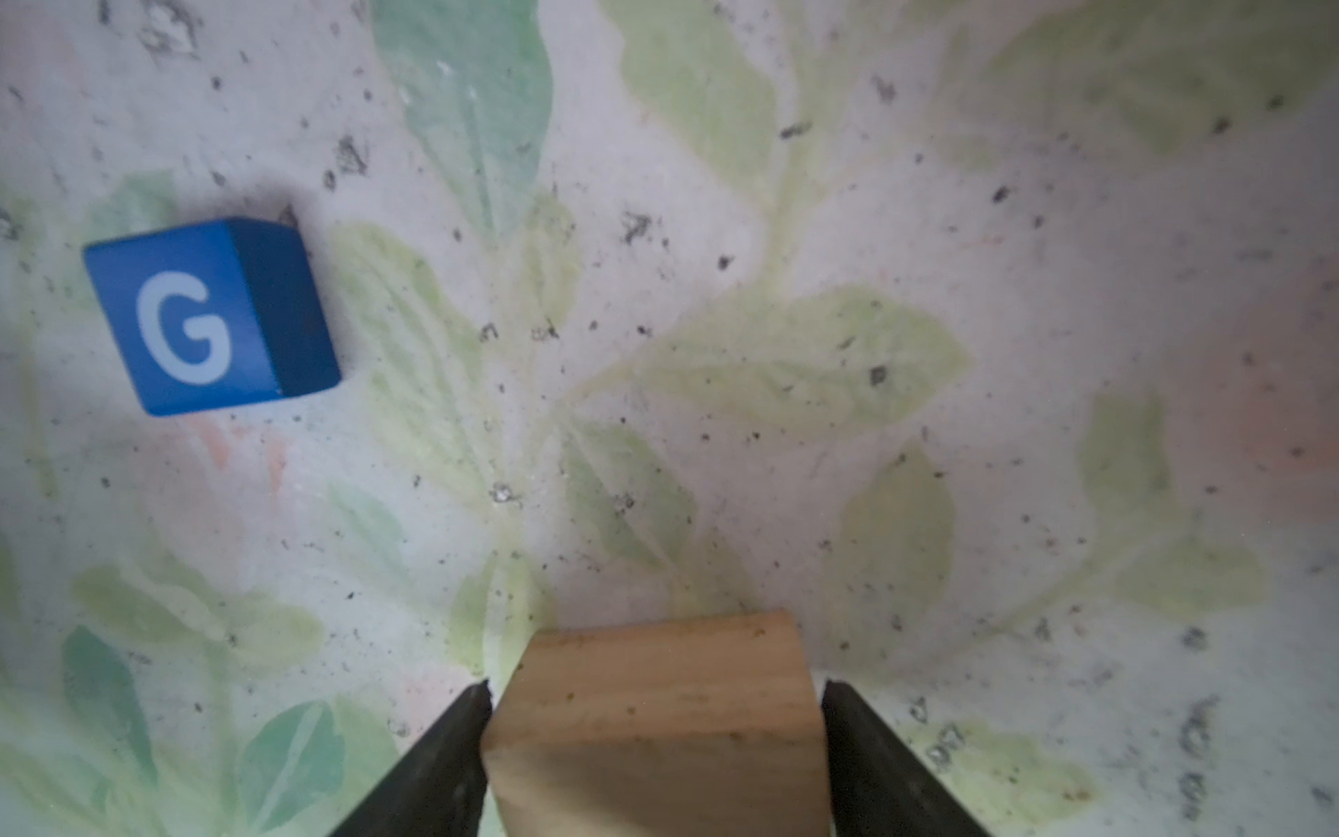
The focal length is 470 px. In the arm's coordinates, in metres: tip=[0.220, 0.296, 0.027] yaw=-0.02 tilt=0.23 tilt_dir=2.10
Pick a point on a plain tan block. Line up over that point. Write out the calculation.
Plain tan block: pixel (656, 717)
Spot straight below the gripper: (651, 710)
Gap right in the image ≈ 0.002 m
Gap up in the image ≈ 0.009 m
Image right, in the arm's axes = (cos(yaw), sin(yaw)) = (cos(-0.02), sin(-0.02)) = (1.000, -0.020)
Image up, in the arm's axes = (-sin(yaw), cos(yaw)) = (0.020, 1.000)
Move = gap right · image right + gap up · image up = 0.002 · (1.000, -0.020) + 0.009 · (0.020, 1.000) = (0.002, 0.009) m
Target = tip + move = (0.220, 0.296) + (0.002, 0.009) = (0.222, 0.305) m
Distance to move = √(0.002² + 0.009²) = 0.009 m
Lined up to begin with (within 0.02 m)? 0.009 < 0.02, so yes
